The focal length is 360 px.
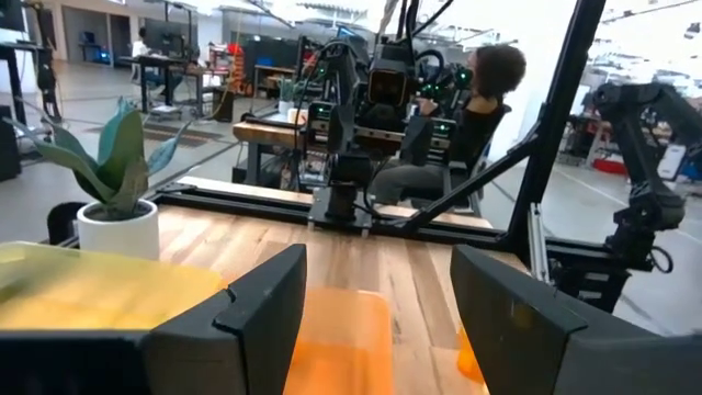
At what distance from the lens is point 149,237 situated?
531 millimetres

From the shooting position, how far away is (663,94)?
679mm

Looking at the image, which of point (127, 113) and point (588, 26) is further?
point (588, 26)

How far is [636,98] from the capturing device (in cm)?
70.8

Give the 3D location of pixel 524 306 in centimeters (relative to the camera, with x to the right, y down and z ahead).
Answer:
(3.4, 2.1, 6.9)

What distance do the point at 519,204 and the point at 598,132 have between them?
217.70 inches

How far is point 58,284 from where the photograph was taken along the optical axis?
1.411 feet

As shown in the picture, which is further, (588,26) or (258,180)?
(258,180)

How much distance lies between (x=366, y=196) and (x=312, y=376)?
1.506ft

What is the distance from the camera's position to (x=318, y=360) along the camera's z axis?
40.1cm

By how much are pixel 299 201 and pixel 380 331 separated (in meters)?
0.496

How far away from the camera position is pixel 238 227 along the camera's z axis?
696 millimetres

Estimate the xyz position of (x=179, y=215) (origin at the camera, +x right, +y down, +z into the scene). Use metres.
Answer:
(-0.350, 0.030, 0.713)

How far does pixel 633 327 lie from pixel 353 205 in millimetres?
690

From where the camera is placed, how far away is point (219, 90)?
4.877 metres

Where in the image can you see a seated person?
(461, 131)

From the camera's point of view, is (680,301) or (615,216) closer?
(615,216)

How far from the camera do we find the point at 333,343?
427 mm
